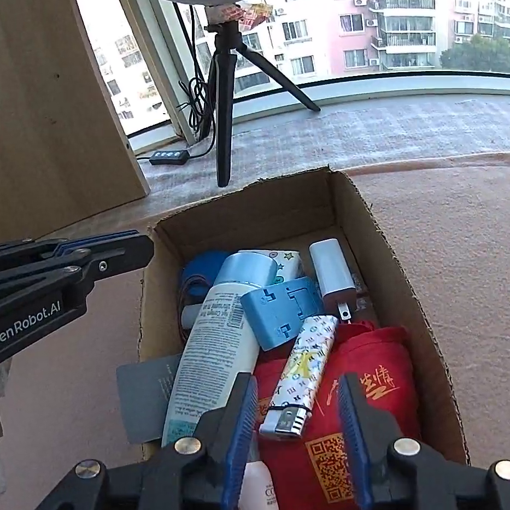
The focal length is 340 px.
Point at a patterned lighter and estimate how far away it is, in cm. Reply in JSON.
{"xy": [303, 375], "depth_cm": 16.8}
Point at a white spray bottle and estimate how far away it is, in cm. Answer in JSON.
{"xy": [213, 349], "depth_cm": 18.5}
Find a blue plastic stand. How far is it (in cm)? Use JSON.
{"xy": [279, 314], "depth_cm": 20.3}
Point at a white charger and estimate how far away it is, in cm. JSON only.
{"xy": [333, 275], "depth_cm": 22.6}
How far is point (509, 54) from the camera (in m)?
0.383
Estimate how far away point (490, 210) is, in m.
0.287
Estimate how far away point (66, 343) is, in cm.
29.5
